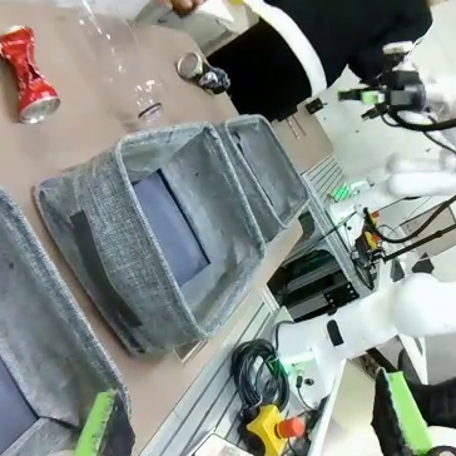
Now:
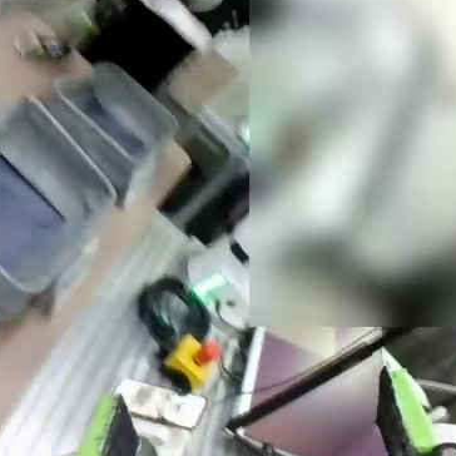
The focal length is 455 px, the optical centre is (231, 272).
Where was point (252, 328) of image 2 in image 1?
[320, 412]
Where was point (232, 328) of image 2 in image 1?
[304, 408]
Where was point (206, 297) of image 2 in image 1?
[290, 370]
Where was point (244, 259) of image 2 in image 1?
[338, 343]
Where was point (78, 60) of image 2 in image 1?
[225, 102]
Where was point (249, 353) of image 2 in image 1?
[314, 437]
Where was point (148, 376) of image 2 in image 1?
[228, 434]
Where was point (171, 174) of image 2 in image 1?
[290, 243]
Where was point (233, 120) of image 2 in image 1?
[325, 200]
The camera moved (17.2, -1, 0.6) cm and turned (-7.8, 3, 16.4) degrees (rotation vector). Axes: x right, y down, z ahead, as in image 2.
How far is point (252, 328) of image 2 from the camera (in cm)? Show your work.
In image 1: (320, 412)
Lens distortion: too large to triangulate
Depth by eye ≈ 109.1 cm
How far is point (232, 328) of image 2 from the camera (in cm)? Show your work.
In image 1: (304, 408)
Lens distortion: too large to triangulate
Depth by eye ≈ 102.4 cm
